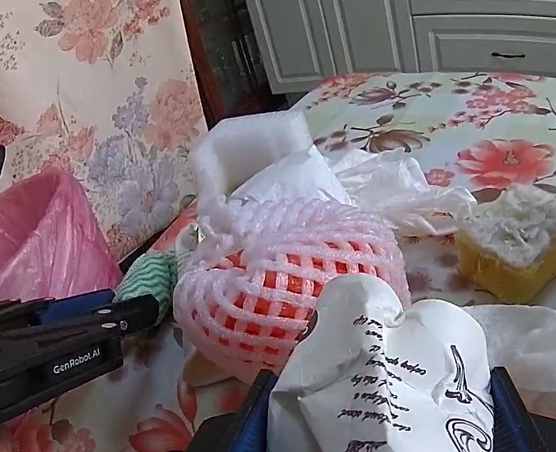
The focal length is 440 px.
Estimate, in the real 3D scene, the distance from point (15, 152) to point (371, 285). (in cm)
56.2
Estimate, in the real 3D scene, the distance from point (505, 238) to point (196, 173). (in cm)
24.3
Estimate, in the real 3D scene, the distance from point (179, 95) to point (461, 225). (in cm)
61.6
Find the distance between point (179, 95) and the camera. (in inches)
28.4
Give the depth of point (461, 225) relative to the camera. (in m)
0.216
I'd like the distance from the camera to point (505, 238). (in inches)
7.7
